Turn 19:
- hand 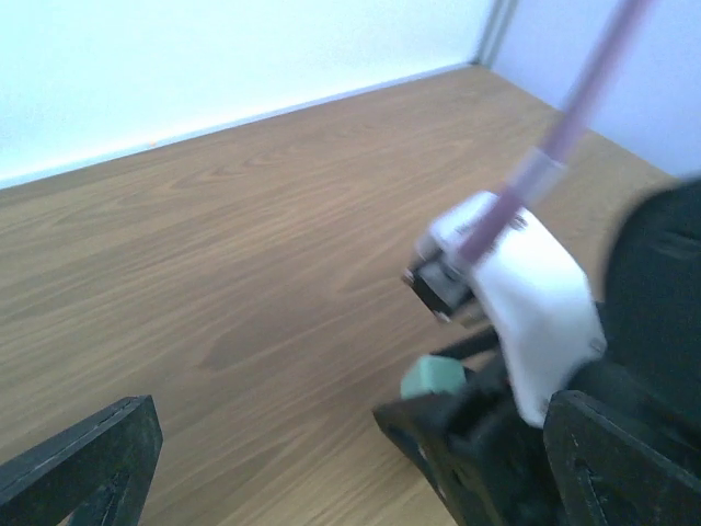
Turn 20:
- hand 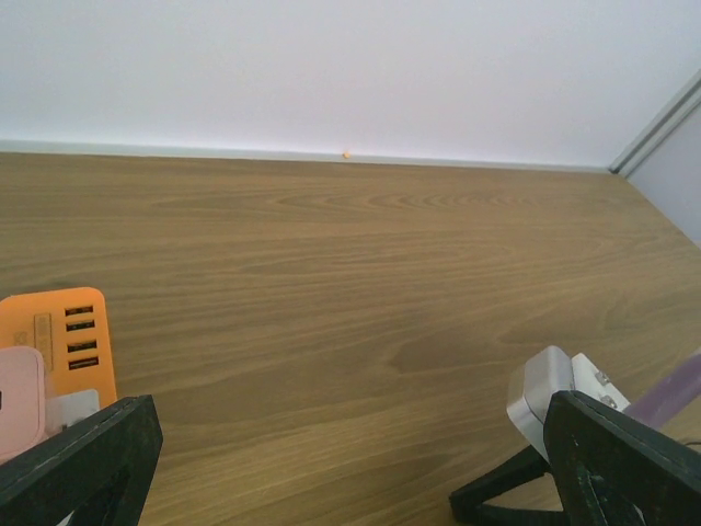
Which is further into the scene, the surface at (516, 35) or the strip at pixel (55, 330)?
surface at (516, 35)
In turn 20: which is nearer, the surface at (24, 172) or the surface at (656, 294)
surface at (24, 172)
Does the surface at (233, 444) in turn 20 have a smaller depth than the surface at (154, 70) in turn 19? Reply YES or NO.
YES
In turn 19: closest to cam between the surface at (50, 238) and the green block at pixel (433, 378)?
green block at pixel (433, 378)
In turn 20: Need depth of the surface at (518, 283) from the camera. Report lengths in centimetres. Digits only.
41.3
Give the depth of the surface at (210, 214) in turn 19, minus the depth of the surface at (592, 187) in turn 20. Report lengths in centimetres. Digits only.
-26.6
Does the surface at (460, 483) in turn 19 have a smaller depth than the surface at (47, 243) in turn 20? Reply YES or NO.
YES
